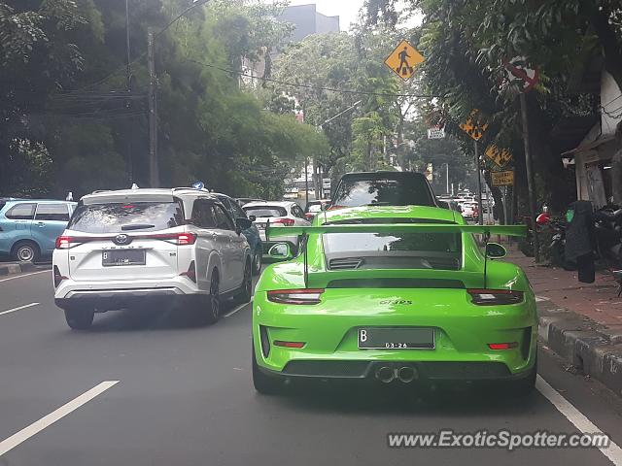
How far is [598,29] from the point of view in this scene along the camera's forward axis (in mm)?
9133

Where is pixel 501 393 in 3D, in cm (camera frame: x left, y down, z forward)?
(-148, 124, 618)

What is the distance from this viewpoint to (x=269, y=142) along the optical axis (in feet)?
134

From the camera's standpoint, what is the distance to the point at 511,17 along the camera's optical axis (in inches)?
344

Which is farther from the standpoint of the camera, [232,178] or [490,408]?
[232,178]

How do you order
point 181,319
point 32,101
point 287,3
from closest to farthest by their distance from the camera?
point 181,319, point 32,101, point 287,3

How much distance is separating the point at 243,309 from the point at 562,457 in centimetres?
738

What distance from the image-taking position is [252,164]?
1829 inches

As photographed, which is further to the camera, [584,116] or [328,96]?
[328,96]

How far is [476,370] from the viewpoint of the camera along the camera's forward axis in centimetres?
546

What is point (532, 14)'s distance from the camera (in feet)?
27.2

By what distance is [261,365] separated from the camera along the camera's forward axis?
5.91 meters

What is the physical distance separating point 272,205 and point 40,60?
10.3 meters

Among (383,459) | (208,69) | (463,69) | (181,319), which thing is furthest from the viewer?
(208,69)

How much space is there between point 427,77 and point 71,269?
11319 millimetres

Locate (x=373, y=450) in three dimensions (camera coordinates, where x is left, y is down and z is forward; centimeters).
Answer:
(-39, 135, 495)

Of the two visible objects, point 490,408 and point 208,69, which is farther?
point 208,69

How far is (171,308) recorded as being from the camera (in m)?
10.1

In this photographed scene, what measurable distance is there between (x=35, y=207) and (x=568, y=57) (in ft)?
52.1

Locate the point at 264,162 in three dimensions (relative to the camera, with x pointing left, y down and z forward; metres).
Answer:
(2.53, -3.86, 43.81)

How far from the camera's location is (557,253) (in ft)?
44.1

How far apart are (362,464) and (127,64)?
89.1 feet

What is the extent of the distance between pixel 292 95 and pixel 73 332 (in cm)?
4870
